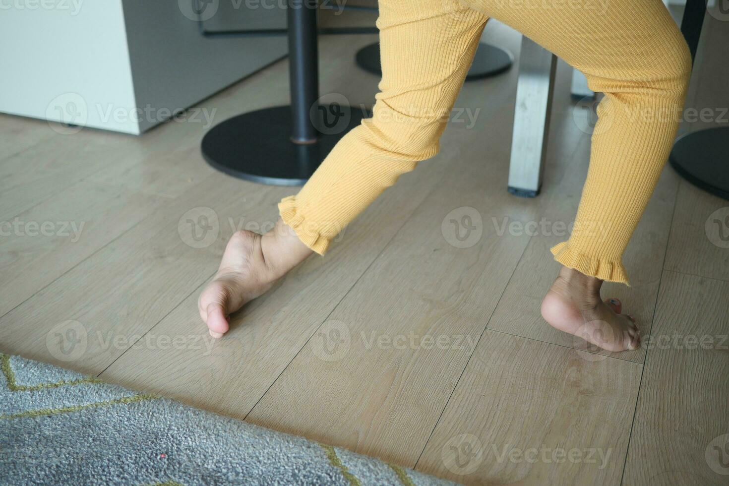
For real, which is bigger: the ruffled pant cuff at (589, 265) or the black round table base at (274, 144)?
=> the black round table base
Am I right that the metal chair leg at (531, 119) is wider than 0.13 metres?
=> nope
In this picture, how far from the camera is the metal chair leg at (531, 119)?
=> 1.9 metres
